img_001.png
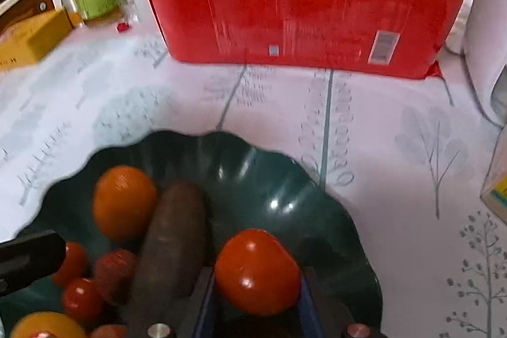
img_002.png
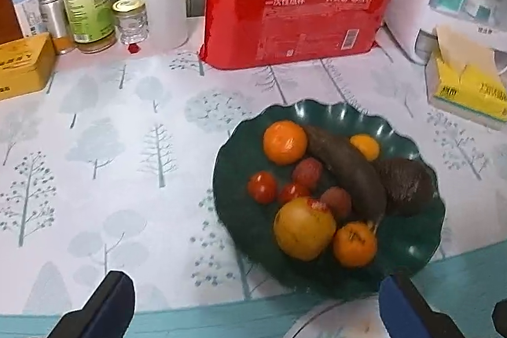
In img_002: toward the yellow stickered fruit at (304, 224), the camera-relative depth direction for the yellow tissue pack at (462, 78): closer
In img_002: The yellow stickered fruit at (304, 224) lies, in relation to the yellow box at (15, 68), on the right side of it in the image.
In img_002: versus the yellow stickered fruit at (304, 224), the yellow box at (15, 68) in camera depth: farther
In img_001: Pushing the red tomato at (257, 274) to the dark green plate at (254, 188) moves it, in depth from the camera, farther
